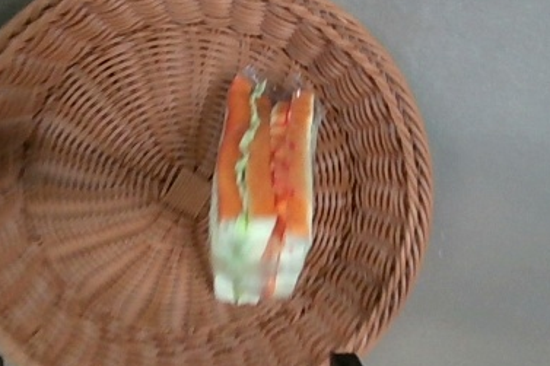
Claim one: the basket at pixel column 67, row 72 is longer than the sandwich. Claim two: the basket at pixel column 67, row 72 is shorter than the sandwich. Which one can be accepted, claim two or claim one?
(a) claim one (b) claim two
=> (a)
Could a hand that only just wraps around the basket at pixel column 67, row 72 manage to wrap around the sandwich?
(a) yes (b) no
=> (a)
